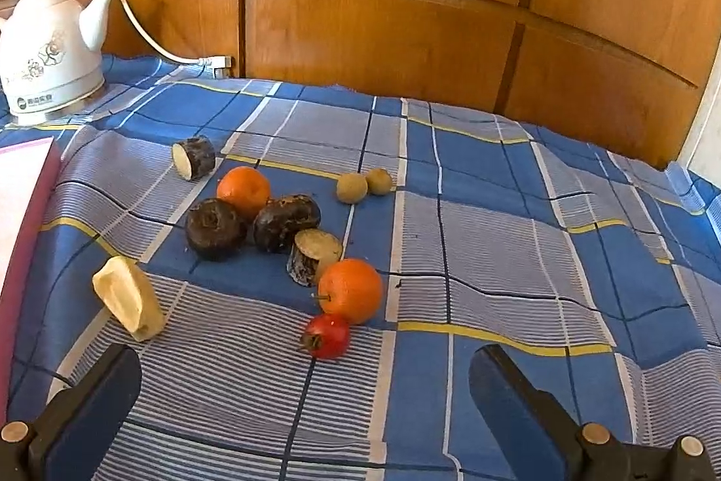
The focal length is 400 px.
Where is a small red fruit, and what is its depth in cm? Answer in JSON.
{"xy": [327, 337], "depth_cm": 21.3}
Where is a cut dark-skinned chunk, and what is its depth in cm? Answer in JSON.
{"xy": [314, 256], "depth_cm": 25.6}
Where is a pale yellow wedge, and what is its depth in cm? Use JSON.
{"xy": [128, 297], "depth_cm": 20.8}
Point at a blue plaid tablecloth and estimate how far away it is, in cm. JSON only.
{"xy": [542, 229], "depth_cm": 33.1}
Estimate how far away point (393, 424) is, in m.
0.190
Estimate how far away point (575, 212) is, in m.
0.348
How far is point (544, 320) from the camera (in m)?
0.246
